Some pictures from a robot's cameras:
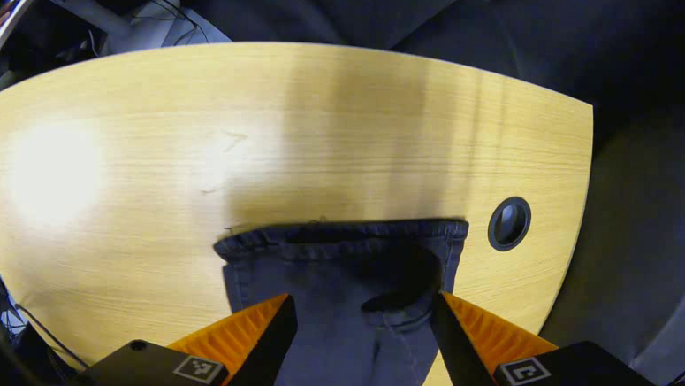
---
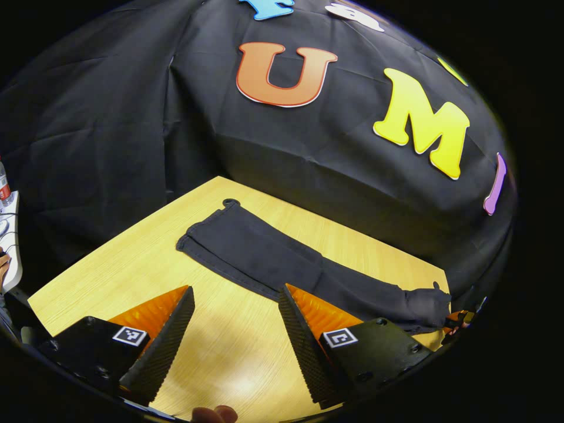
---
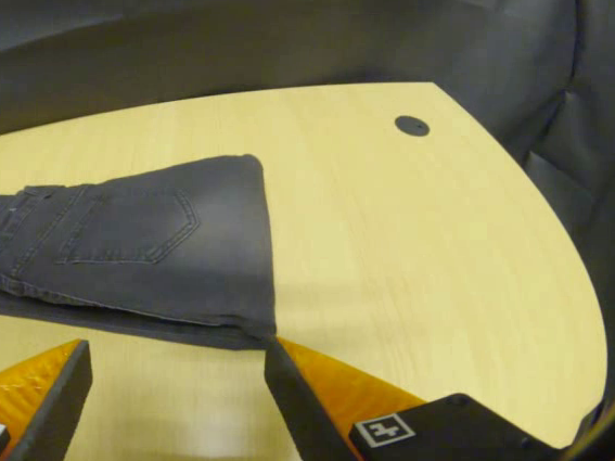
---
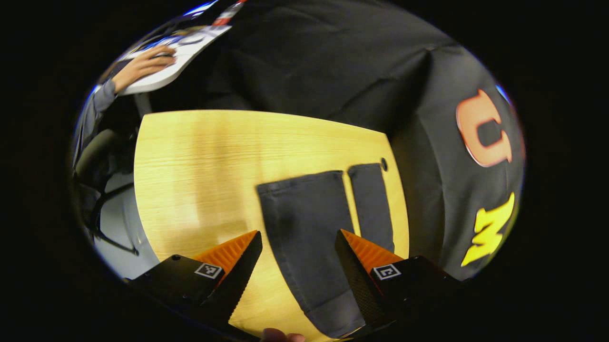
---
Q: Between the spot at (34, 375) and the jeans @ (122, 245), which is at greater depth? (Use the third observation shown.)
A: the jeans @ (122, 245)
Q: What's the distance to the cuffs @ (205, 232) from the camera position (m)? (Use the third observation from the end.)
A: approximately 0.371 m
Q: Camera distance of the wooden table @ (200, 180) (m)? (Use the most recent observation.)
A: approximately 0.155 m
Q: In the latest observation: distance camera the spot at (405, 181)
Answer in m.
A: approximately 0.574 m
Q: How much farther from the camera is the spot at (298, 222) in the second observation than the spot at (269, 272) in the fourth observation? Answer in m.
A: 0.374 m
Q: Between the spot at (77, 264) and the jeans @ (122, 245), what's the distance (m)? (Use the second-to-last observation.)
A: approximately 0.045 m
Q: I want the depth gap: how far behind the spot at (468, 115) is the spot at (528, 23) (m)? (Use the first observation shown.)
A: approximately 0.111 m
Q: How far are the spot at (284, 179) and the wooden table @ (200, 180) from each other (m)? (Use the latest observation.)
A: approximately 0.120 m
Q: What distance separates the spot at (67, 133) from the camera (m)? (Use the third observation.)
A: approximately 0.431 m
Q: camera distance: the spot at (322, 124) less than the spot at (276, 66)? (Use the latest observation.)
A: yes
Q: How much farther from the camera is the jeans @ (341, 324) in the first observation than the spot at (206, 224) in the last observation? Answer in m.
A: 0.059 m
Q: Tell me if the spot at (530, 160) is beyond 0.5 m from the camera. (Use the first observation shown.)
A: no
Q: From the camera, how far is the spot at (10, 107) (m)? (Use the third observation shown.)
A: approximately 0.385 m
